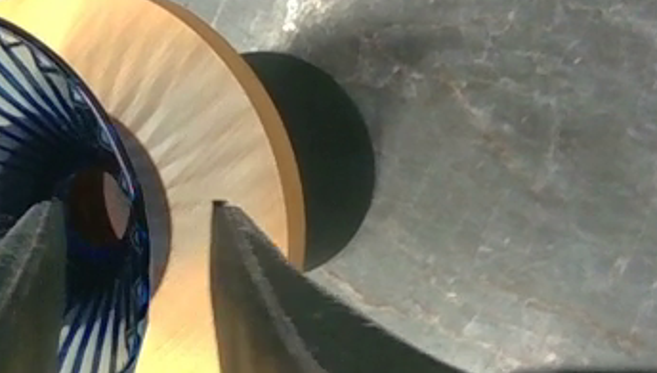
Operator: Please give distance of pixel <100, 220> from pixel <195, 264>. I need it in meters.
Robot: 0.030
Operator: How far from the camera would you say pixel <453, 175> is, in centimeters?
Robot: 32.0
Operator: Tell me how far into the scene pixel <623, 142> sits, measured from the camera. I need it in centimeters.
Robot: 30.1
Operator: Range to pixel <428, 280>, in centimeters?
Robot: 32.9
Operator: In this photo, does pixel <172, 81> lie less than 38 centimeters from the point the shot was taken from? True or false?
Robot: true
